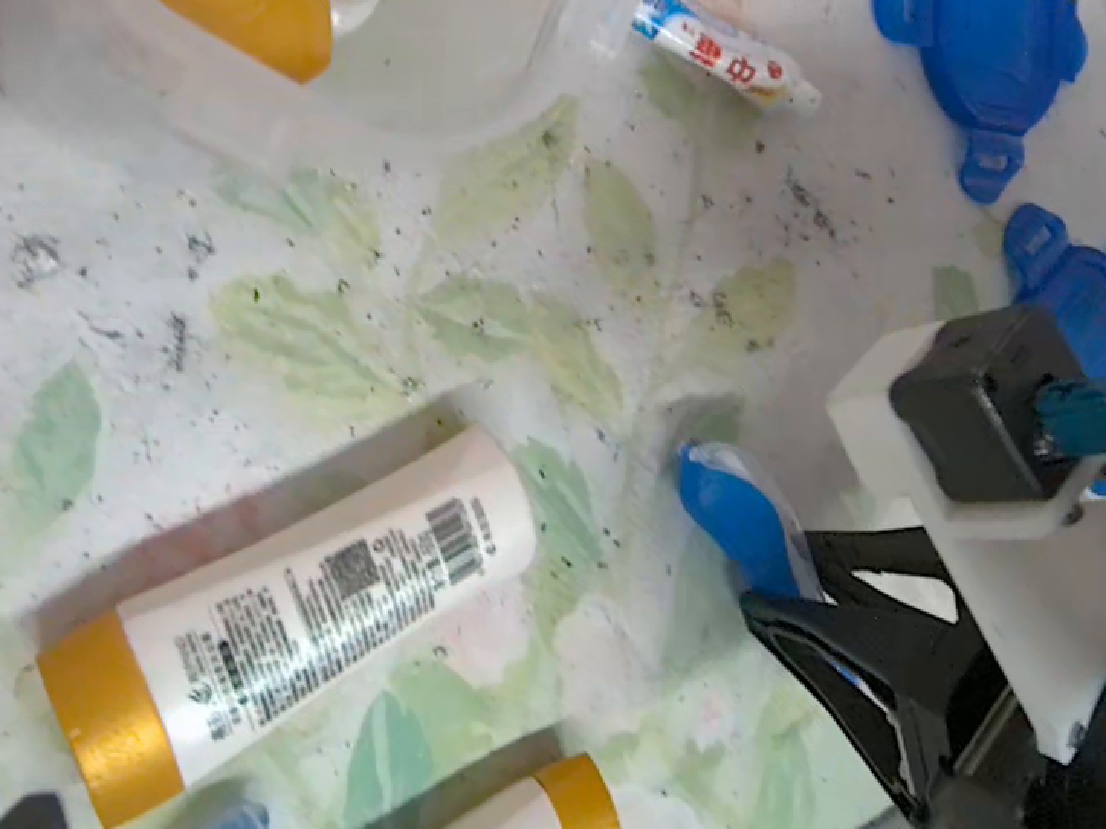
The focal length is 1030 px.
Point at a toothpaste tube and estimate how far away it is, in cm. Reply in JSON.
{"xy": [671, 26], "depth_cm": 29.9}
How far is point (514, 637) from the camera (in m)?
0.287
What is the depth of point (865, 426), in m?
0.250
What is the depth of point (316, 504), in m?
0.259
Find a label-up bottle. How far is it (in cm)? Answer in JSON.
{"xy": [182, 675], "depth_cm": 22.1}
